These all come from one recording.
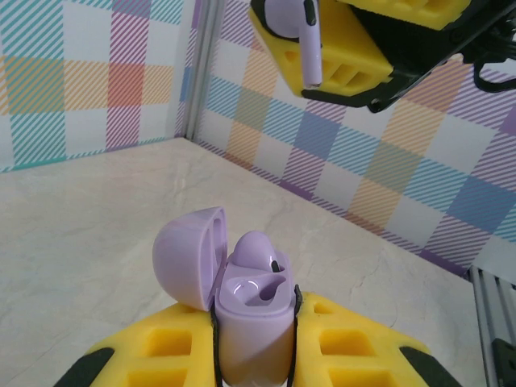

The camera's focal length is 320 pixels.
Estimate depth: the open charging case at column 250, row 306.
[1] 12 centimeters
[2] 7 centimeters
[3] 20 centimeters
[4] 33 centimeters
2
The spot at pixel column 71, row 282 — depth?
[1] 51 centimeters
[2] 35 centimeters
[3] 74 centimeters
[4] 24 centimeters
2
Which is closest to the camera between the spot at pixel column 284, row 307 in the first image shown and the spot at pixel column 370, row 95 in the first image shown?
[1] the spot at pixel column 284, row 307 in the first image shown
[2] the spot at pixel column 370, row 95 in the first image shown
1
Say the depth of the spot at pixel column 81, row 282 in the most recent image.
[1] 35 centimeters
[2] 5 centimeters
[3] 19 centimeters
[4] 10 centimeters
1
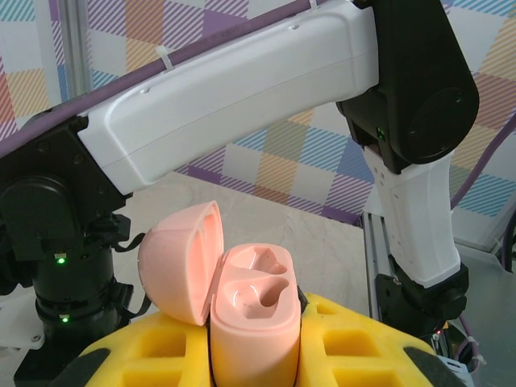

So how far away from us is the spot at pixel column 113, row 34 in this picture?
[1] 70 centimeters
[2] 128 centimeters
1
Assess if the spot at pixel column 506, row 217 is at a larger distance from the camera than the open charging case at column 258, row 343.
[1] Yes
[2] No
1
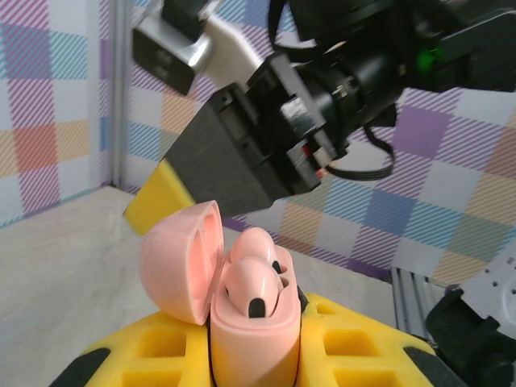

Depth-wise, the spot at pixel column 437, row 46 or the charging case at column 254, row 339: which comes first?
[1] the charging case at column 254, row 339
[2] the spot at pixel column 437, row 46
1
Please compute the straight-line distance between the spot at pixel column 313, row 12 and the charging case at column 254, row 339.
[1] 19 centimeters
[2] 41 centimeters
1
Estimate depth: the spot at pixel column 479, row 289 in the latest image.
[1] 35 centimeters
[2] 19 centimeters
1
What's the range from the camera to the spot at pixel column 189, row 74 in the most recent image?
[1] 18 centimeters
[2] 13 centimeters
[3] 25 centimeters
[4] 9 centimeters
1
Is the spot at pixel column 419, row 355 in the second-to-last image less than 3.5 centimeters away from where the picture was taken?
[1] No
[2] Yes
1
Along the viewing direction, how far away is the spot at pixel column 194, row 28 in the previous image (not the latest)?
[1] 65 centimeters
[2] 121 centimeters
1
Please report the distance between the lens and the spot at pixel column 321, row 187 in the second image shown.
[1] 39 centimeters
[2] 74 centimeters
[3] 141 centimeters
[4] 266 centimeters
2
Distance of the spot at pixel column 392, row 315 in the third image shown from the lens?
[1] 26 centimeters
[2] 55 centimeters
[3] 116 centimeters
2
